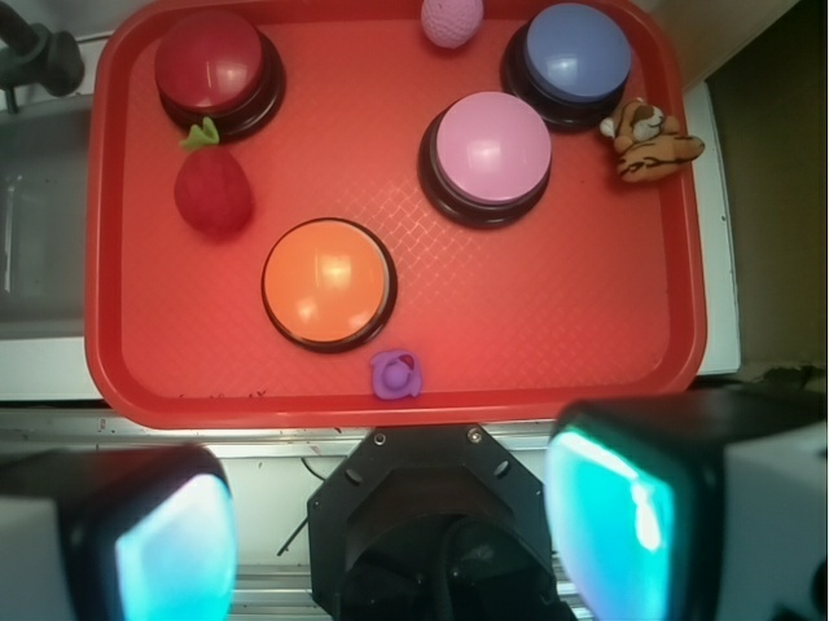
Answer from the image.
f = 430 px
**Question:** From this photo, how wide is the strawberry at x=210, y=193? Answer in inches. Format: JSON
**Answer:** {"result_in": 1.8}

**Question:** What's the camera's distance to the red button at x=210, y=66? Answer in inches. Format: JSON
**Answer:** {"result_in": 10.2}

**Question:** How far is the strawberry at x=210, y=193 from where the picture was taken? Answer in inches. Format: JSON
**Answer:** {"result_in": 9.8}

